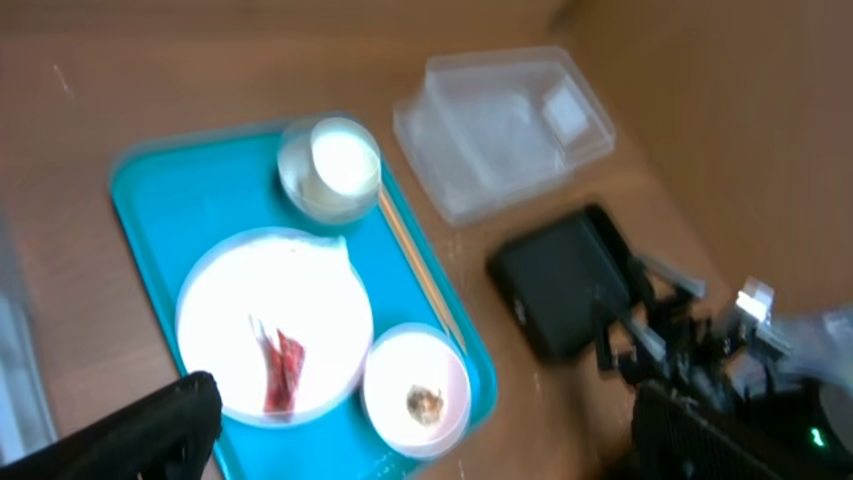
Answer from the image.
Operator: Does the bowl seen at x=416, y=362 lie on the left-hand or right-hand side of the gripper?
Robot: left
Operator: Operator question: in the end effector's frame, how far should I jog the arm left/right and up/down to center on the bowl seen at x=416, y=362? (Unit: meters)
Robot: left: 0.012, down: 0.252
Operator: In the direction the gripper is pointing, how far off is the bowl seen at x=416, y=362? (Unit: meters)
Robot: 0.294
